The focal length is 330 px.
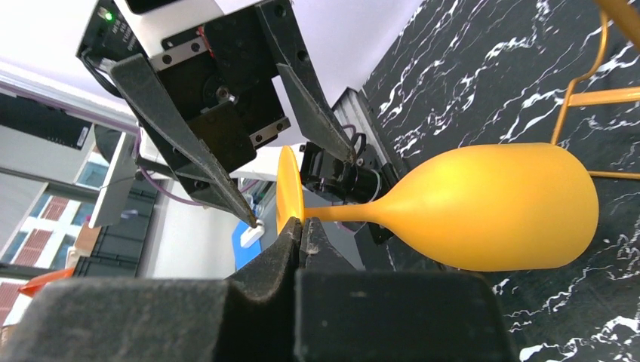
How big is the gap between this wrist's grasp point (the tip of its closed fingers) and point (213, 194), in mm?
102

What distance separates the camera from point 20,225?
7.696 ft

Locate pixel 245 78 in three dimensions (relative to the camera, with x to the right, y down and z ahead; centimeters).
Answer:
(-5.3, -7.4, 22.9)

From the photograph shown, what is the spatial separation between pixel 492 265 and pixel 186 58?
0.223 m

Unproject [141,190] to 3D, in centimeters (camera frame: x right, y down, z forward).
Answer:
(-144.1, 4.9, 261.7)

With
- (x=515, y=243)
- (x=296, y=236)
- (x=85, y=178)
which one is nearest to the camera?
(x=296, y=236)

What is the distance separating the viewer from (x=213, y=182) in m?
0.202

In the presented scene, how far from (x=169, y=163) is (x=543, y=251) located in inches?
9.17

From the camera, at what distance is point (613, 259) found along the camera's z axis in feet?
0.910

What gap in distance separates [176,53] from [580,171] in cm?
24.9

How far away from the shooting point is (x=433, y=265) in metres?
0.435

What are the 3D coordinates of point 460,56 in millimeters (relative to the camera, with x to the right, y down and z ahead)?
(214, -196, 497)

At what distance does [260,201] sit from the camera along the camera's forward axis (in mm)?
1046

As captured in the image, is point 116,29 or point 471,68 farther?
point 471,68

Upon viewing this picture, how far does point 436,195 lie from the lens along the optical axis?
17.7 cm

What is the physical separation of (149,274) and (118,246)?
288 millimetres

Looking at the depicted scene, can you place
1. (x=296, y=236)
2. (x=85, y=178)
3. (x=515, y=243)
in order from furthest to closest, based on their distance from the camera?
(x=85, y=178)
(x=515, y=243)
(x=296, y=236)

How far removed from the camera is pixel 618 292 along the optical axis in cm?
26.9

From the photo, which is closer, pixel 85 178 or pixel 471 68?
pixel 471 68

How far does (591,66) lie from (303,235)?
388mm

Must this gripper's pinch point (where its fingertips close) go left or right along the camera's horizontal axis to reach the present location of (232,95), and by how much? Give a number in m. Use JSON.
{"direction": "left", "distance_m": 0.054}

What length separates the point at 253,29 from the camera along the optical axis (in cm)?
22.2

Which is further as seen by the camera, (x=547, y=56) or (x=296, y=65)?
(x=547, y=56)

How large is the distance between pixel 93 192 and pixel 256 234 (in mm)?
2533

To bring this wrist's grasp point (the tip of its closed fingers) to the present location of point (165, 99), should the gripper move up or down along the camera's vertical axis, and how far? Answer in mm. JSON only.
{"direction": "up", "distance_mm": 68}

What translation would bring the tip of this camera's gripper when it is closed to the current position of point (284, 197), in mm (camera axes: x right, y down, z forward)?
(-12, -10, 33)

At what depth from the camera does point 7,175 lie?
98.92 inches
